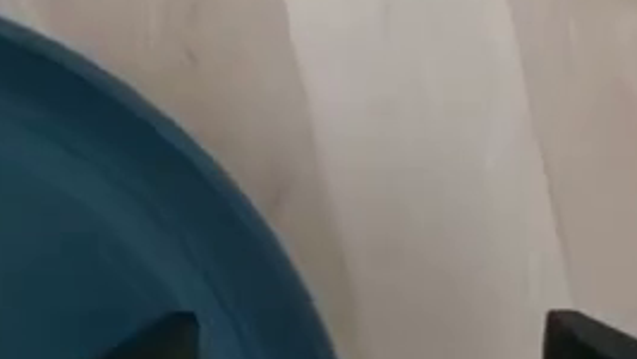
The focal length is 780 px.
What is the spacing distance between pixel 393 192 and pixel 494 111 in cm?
2.8

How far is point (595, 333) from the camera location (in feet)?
0.32

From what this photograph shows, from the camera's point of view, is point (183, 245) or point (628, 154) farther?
point (628, 154)

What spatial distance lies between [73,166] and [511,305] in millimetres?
94

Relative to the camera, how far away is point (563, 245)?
6.51 inches

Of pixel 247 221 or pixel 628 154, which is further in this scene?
pixel 628 154

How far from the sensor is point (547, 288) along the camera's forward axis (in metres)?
0.17

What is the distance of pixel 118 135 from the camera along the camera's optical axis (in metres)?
0.14

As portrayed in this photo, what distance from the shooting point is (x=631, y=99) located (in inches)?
6.63

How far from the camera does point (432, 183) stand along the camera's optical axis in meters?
0.16

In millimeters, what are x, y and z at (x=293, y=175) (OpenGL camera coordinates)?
(-5, 1, -161)

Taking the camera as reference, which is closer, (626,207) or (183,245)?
(183,245)

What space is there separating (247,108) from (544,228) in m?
0.07

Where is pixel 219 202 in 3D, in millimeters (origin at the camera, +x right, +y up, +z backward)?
(-18, -4, -138)

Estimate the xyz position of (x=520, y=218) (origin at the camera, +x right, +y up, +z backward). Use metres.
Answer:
(0.043, -0.008, -0.165)

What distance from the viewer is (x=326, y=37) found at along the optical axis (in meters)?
0.16

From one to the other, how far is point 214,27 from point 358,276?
0.195 ft

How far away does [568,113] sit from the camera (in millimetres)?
167

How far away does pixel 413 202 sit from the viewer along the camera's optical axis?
163 mm

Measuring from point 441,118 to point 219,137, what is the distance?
0.05m

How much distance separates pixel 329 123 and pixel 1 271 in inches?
2.80
